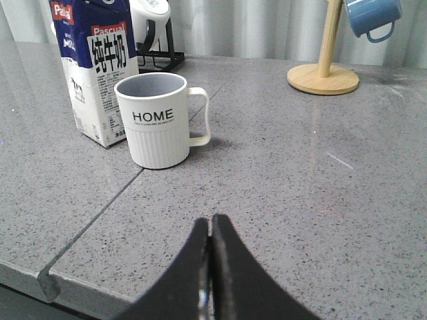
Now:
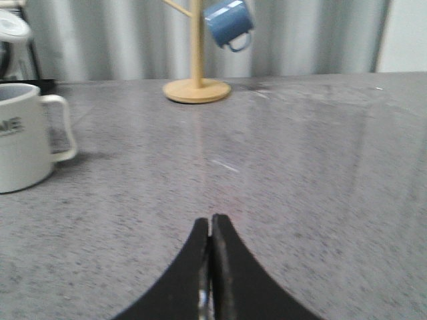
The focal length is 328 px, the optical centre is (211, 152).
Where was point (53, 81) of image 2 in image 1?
[183, 54]
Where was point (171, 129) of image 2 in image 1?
[294, 123]
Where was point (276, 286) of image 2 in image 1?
on the gripper
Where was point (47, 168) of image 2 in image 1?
[186, 152]
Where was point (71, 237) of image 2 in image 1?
hidden
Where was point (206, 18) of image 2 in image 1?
[346, 4]
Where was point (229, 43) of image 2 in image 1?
[368, 33]
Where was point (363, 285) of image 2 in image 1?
out of view
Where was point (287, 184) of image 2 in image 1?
[422, 212]
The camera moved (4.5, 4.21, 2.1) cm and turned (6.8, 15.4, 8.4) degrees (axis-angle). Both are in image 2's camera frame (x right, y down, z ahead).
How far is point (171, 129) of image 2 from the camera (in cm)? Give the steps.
In image 1: (294, 123)
Lens distortion: small
Corrected for the turn = (294, 123) rotated by (-6.8, -15.4, -8.4) degrees = (202, 157)
Parallax in x = 202 − 171 = 31 px
Pixels from centre = 202 − 211 = -9 px
Depth = (focal length × move right − pixels from centre × move ahead) / parallax = (328 × 4.5 − (-9) × 2.1) / 31 = (1476 − (-18.9)) / 31 = 1494.9 / 31 = 48.2 cm
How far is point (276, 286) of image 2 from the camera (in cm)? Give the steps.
In image 1: it moves with the camera, so can't triangulate
Depth ≈ 7.3 cm
